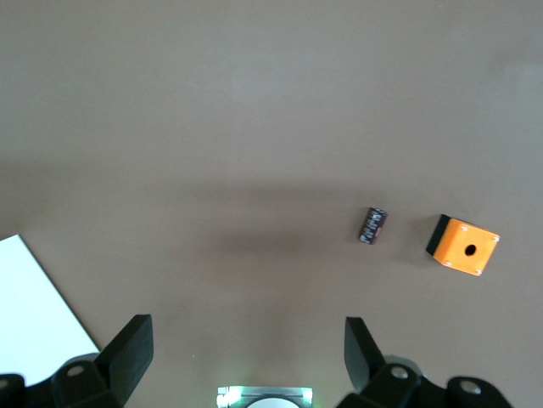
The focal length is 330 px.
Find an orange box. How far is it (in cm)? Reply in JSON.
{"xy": [461, 246], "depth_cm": 54.2}
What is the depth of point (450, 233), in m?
0.553
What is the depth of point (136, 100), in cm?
53.4
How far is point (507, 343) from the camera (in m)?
0.659
